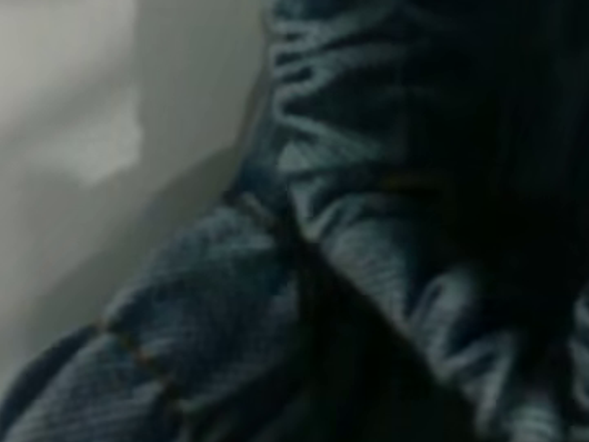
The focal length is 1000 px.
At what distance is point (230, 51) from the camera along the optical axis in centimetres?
13.4

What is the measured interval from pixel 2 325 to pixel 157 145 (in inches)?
1.16

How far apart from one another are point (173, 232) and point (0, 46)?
0.033 meters

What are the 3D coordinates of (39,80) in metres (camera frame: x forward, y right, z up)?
(0.121, -0.031, 0.017)

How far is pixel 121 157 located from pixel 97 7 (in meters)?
0.019

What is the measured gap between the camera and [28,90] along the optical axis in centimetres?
12.0

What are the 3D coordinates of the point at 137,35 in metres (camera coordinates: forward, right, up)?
(0.127, -0.020, 0.024)

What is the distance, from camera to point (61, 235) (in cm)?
12.5

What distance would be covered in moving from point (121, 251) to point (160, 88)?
2.2cm

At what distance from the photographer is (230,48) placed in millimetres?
134

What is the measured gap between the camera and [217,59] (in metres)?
0.133

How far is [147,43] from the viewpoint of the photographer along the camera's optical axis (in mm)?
127

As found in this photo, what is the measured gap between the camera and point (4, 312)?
0.123 m

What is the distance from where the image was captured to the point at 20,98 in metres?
0.120

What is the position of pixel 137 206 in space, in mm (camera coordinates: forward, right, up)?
(130, -20, 2)

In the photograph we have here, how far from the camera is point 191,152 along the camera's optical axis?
133 millimetres

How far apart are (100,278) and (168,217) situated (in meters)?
0.012

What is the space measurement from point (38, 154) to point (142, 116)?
1.4cm
